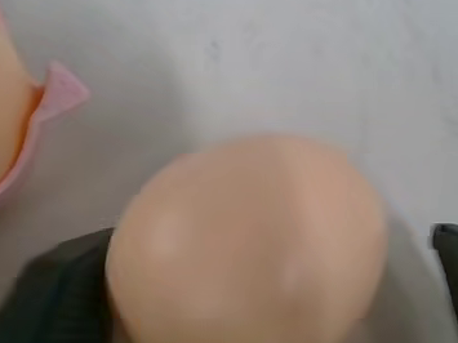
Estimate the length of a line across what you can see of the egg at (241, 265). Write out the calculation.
Actual size ≈ 4.6 cm
Edge pixels: (112, 305), (385, 222)
Size in the image = √((385 − 112)² + (305 − 222)²) = 285 px
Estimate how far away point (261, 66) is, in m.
0.136
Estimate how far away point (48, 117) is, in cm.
10.3
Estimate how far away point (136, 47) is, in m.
0.134
